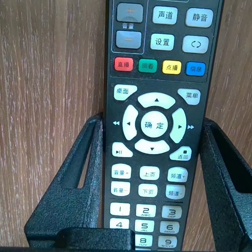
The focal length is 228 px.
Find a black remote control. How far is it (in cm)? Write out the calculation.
Location: (153, 126)
Endpoints: (104, 123), (201, 125)
Size in pixels = √((201 - 104)² + (125 - 123)²) = 97 px
Real size ≈ 4.4 cm
Depth = focal length × real size / size in pixels = 228 × 4.4 / 97 = 10.3 cm
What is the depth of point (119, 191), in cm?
11.6
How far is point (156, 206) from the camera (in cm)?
11.8
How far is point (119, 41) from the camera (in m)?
0.094
